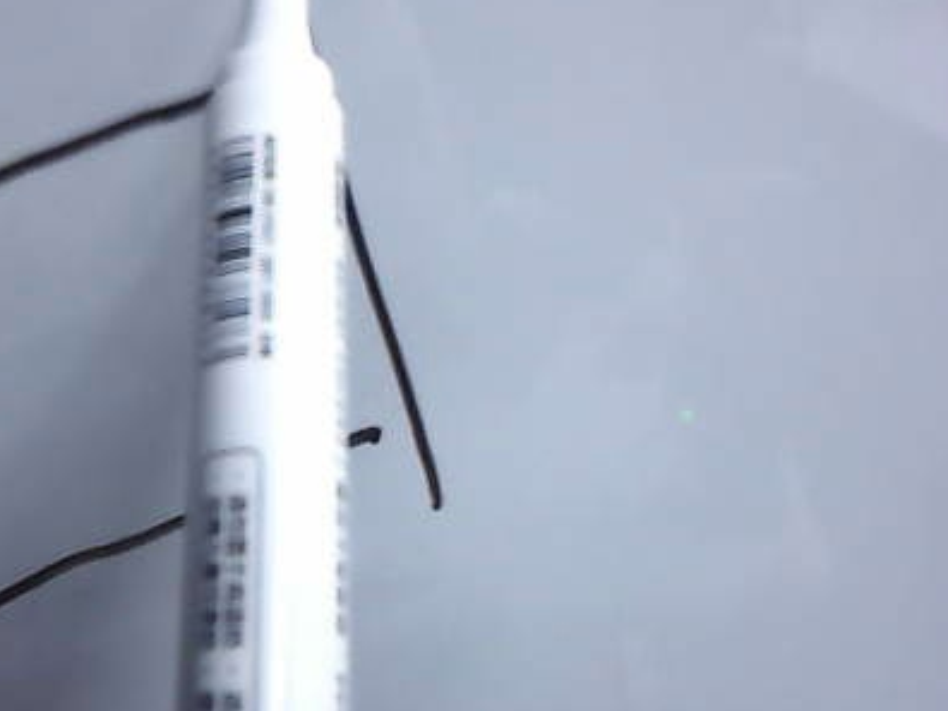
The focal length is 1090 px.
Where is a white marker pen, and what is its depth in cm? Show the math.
Pixel: (265, 416)
Opposite edges: (197, 435), (343, 442)
Size in the image = √((343 - 197)² + (442 - 435)²) = 146 px
Real size ≈ 1.4 cm
Depth = focal length · real size / size in the image = 1090 · 1.4 / 146 = 10.5 cm
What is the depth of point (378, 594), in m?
0.188
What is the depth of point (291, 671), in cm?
9.4
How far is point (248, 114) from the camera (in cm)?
11.3
